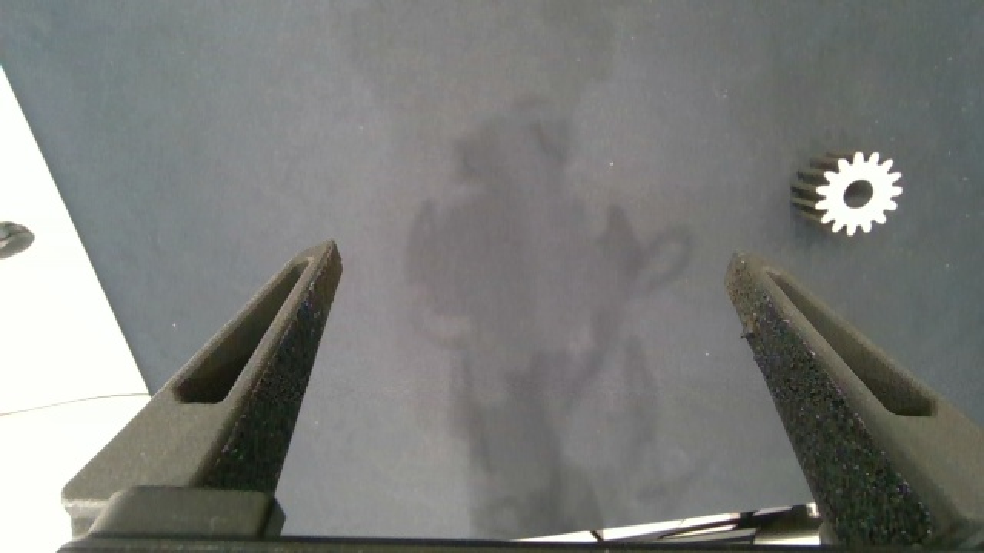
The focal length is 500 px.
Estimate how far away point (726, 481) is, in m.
0.337
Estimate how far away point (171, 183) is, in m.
0.289
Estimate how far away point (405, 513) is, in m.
0.354
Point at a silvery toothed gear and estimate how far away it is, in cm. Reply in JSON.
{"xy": [846, 189], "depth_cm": 26.4}
